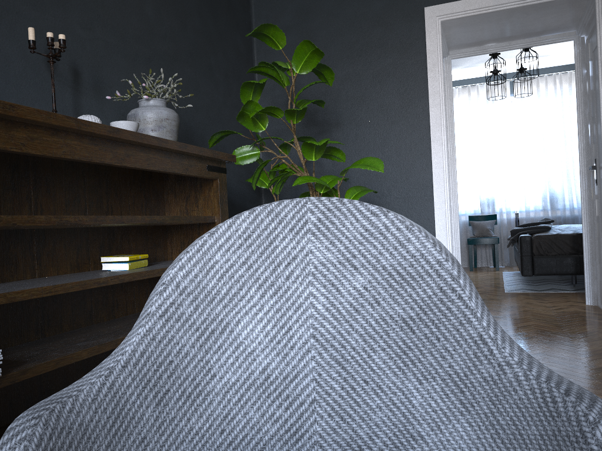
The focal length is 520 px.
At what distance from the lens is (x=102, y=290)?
95.5 inches

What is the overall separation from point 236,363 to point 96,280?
4.28 feet

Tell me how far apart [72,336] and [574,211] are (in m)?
7.24

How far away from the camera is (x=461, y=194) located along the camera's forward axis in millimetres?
8051

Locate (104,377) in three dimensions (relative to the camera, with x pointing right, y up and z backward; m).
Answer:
(-0.25, -0.18, -0.66)

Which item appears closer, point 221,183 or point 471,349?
point 471,349

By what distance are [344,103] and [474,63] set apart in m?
4.44

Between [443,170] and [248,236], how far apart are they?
312 centimetres

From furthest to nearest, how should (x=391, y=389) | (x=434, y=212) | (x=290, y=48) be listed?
(x=290, y=48)
(x=434, y=212)
(x=391, y=389)

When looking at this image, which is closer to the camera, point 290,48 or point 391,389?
point 391,389

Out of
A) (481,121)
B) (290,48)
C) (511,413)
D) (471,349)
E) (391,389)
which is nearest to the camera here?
(511,413)

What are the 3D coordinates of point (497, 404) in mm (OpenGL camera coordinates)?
(241, -210, -642)

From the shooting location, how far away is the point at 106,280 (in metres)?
1.96

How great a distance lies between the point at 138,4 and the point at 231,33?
1.12m

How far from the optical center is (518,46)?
439cm

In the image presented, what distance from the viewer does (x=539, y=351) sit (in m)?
2.90

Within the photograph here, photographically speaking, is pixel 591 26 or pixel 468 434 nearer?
pixel 468 434

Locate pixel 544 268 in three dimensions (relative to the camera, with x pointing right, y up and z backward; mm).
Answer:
(2381, -341, -5094)

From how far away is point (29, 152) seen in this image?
1620 millimetres

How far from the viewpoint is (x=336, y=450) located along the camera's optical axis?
0.79m

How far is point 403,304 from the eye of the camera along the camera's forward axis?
2.47ft

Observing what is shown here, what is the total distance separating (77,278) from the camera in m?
1.99

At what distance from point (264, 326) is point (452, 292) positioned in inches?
11.2
